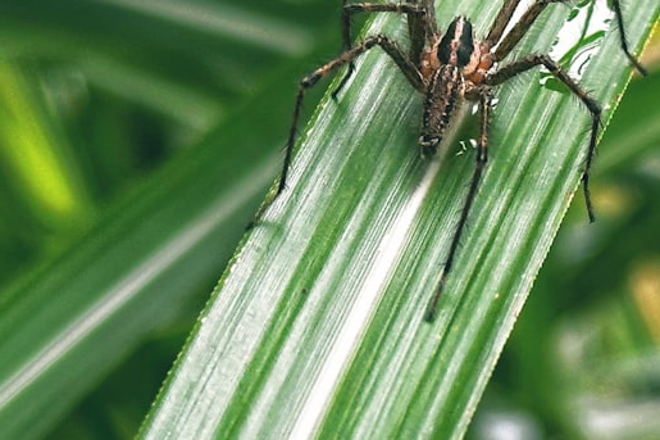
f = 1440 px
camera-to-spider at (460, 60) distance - 13 centimeters
